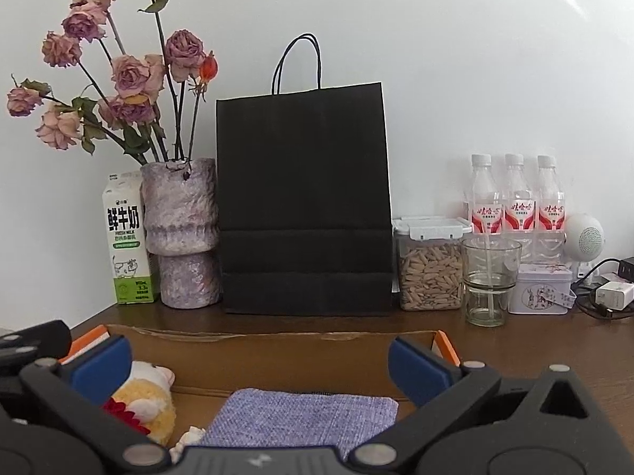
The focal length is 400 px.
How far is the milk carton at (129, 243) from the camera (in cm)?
70.1
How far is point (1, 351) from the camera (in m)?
0.124
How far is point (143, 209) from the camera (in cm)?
65.3
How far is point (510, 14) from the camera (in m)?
0.489
